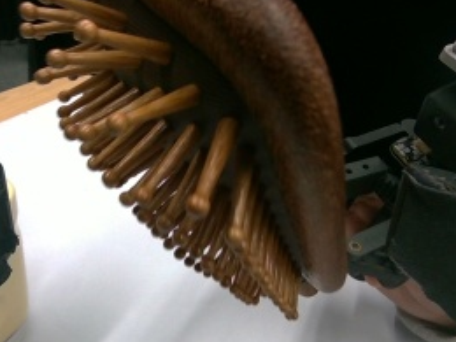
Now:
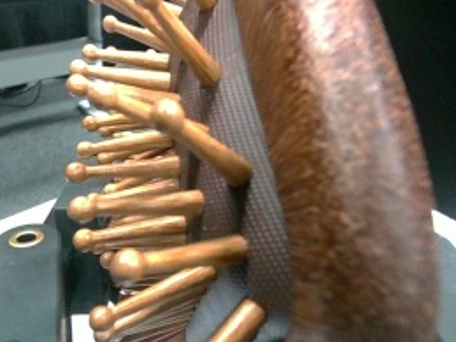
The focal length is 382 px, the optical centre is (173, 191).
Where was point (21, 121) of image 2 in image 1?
out of view
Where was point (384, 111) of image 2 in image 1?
moved
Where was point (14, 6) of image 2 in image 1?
out of view
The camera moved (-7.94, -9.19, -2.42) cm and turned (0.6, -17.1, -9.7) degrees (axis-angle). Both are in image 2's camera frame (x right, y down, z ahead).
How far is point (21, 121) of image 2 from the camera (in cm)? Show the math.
Same point in image 1: out of view, so can't triangulate
Depth by eye ≈ 186.3 cm
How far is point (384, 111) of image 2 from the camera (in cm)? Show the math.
Same point in image 1: it moved, so can't triangulate
Depth by eye ≈ 4.8 cm
